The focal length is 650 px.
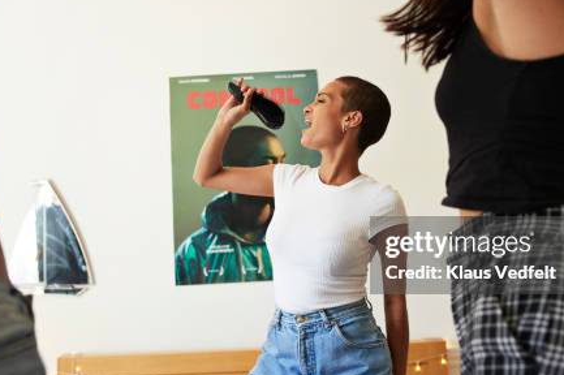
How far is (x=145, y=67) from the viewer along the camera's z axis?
2.90m

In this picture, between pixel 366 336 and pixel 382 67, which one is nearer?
pixel 366 336

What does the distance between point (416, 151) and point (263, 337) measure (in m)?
1.01

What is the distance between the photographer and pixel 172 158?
2.84m

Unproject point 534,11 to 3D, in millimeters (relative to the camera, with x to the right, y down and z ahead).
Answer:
(273, -191, 696)

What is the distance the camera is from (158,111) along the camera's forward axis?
288cm

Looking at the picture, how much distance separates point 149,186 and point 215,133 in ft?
3.49

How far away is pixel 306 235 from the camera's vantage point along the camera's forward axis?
1696 millimetres

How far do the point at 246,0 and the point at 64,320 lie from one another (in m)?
1.59

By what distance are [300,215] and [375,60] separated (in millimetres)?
1326

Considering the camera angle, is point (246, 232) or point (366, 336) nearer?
point (366, 336)

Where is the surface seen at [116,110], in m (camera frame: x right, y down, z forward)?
(-0.73, -0.34, 2.89)

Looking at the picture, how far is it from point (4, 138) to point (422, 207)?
1.84 m

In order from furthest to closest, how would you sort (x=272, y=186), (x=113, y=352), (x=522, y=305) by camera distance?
(x=113, y=352) → (x=272, y=186) → (x=522, y=305)

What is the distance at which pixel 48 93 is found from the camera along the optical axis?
9.57ft

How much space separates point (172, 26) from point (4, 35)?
2.49ft

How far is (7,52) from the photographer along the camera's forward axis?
2945mm

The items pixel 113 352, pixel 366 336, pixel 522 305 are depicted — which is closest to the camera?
pixel 522 305

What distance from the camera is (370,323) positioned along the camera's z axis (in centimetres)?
163

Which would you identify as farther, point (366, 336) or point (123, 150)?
point (123, 150)

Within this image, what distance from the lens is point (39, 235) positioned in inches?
111

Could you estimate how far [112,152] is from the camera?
287cm

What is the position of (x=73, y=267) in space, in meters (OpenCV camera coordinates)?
(-0.88, 0.34, 2.79)
